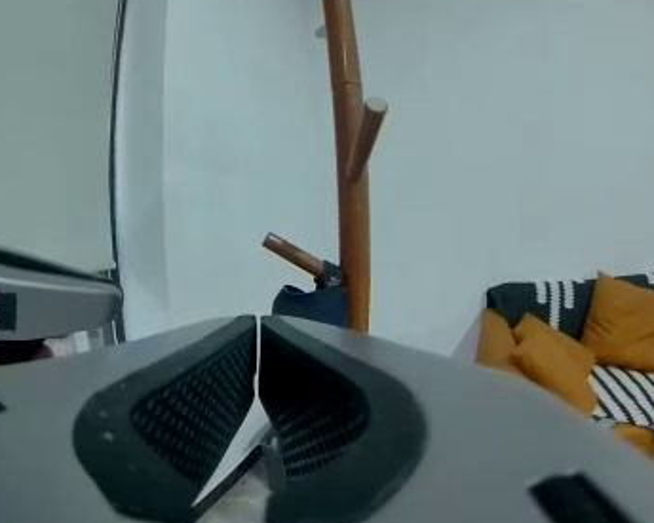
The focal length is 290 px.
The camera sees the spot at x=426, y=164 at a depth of 139.8 cm.
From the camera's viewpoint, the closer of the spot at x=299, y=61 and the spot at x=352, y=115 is the spot at x=352, y=115.
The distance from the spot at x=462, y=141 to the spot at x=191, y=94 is 125.7 cm.
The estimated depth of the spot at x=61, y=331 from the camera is 10.9 cm.
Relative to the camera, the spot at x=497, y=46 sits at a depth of 111.7 cm.
